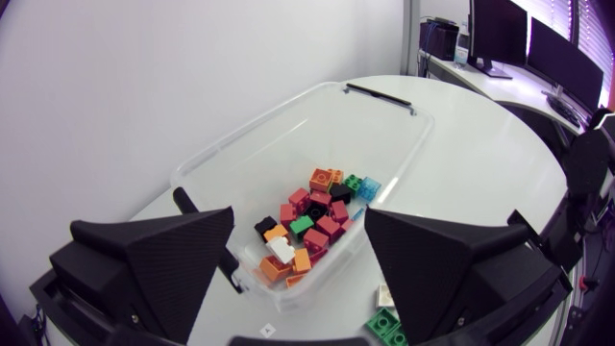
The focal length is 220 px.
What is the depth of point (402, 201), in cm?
35.5
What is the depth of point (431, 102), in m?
0.620
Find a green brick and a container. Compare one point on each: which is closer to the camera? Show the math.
Green brick: pixel (302, 224), depth ~ 30.9 cm
Container: pixel (338, 129), depth ~ 36.6 cm
Comparison: 30.9 < 36.6
Answer: green brick
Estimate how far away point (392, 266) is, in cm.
7.3
